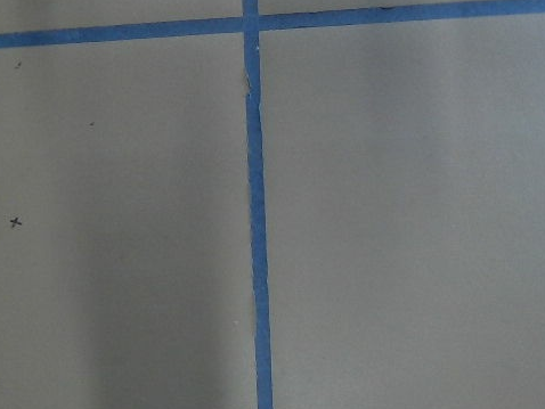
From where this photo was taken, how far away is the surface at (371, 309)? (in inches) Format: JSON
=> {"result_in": 13.6}
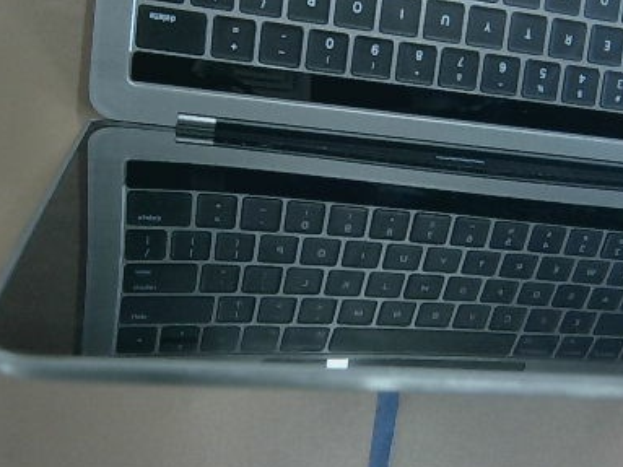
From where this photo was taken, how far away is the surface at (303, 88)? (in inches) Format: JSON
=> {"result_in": 11.9}
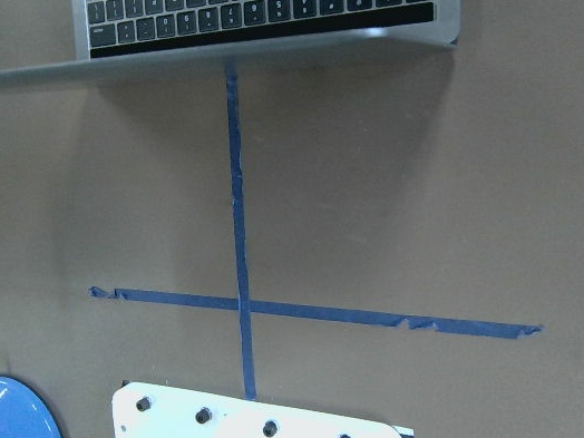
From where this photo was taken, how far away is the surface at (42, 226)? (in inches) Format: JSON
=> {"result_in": 19.1}
